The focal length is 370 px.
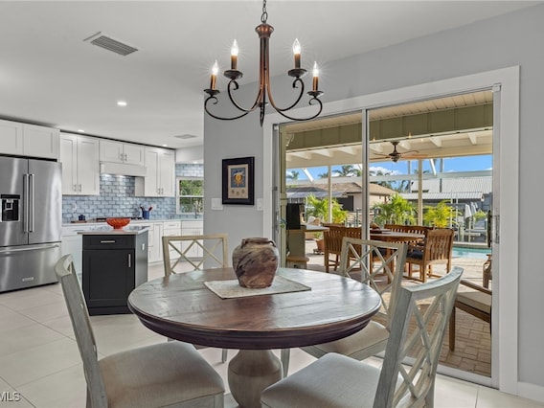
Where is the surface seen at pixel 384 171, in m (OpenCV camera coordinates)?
(0.99, -0.28, 3.29)

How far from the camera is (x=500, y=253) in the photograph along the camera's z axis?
2.47 m

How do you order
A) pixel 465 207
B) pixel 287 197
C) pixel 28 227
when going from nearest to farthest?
pixel 465 207 < pixel 287 197 < pixel 28 227

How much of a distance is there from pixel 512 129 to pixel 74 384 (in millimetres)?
3296

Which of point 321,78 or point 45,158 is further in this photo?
point 45,158

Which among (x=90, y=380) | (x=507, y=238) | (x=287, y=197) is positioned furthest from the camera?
(x=287, y=197)

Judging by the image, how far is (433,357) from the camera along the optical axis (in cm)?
127

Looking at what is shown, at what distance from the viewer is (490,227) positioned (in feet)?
8.47

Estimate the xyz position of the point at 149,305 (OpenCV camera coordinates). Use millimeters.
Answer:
(-496, 409, 1479)

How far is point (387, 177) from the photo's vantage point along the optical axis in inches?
131

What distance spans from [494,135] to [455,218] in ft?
2.95

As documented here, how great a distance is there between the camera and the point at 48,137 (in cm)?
546

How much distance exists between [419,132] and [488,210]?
998mm

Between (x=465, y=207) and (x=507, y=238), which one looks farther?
(x=465, y=207)

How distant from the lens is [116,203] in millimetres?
7114

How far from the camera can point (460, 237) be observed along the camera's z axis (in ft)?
10.4

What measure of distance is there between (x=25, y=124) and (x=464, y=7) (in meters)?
5.59

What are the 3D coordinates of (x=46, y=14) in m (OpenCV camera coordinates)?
(-1.51, -1.27, 2.43)

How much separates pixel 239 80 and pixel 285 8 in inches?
61.5

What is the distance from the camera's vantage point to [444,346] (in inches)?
121

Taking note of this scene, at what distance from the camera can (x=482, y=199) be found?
279 cm

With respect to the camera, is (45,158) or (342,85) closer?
(342,85)

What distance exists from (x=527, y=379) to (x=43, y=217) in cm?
571
